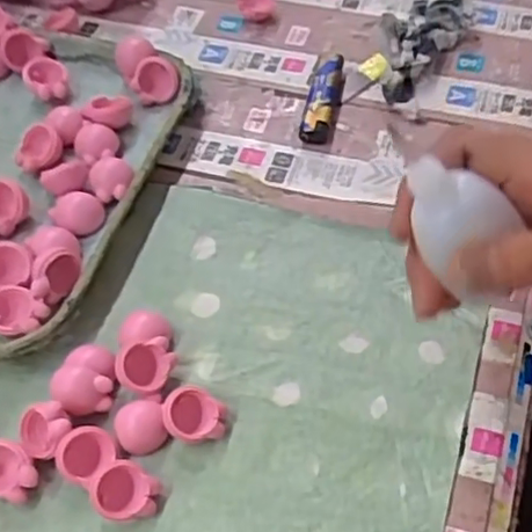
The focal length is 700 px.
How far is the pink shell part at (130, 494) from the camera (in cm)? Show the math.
Edges: (88, 490), (162, 490)
Actual size: about 3.7 cm
Apparent size = 162 - 88 = 74 px
Distance from the camera = focal length * actual size / apparent size = 700 * 3.7 / 74 = 35.0 cm
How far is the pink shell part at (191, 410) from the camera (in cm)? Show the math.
Edges: (162, 415), (229, 415)
Actual size: about 3.6 cm
Apparent size = 229 - 162 = 67 px
Distance from the camera = focal length * actual size / apparent size = 700 * 3.6 / 67 = 37.6 cm
